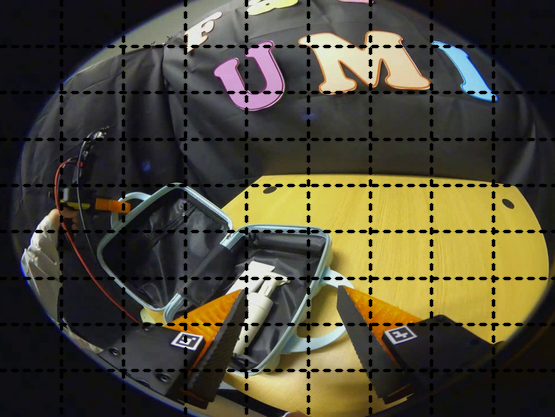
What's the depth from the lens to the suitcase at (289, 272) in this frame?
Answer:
The depth is 13.4 inches.
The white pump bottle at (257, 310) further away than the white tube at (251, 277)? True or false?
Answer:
false
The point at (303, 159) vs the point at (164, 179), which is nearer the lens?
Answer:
The closer one is the point at (303, 159).
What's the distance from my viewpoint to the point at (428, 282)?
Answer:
Roughly 8.5 inches from the viewpoint.
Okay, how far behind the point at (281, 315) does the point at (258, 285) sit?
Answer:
Around 2.1 inches, I think.
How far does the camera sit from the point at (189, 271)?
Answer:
The depth is 13.7 inches.
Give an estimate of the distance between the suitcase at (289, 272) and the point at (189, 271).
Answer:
I get 8.4 inches.
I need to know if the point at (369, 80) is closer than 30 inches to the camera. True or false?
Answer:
true
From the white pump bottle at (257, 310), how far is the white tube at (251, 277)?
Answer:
~3.5 inches
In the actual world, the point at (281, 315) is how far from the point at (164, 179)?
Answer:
Just about 35.1 inches.
